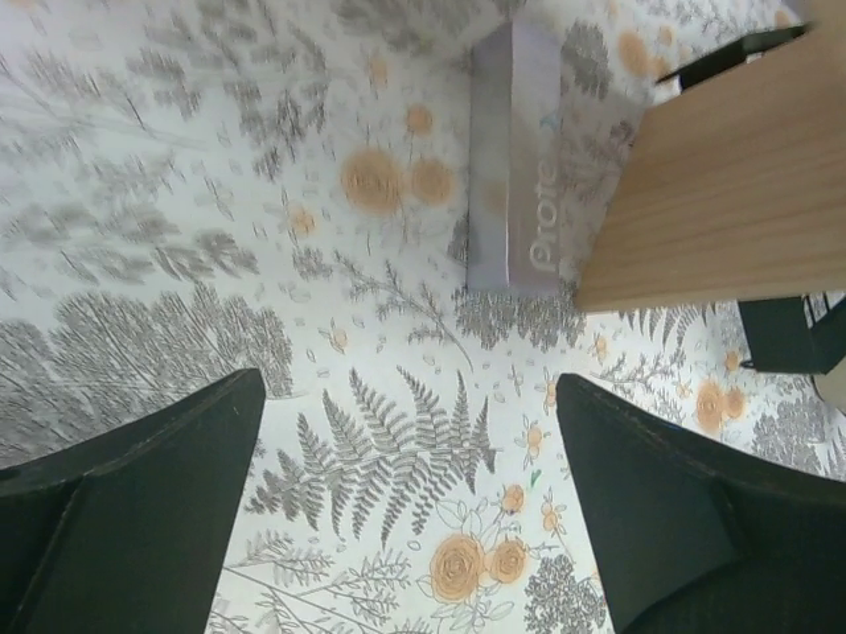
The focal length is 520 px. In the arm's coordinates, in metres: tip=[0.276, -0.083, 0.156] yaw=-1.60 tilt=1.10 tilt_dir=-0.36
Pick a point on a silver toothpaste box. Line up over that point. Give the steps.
Silver toothpaste box: at (516, 198)
Going straight down, the gripper lands at: (265, 385)
Gap right in the picture ≈ 0.130 m
Gap up in the picture ≈ 0.112 m
Picture right, in the arm's axes = (cos(yaw), sin(yaw)) = (cos(-1.60), sin(-1.60)) = (-0.029, -1.000)
Picture up, in the arm's axes = (-sin(yaw), cos(yaw)) = (1.000, -0.029)
Move = gap right × picture right + gap up × picture up = 0.130 × (-0.029, -1.000) + 0.112 × (1.000, -0.029) = (0.108, -0.133) m
Goal = tip + move = (0.276, -0.083) + (0.108, -0.133) = (0.384, -0.216) m
Distance to move = √(0.108² + (-0.133)²) = 0.171 m
Lined up already (within 0.02 m)? 0.171 ≥ 0.02, so no
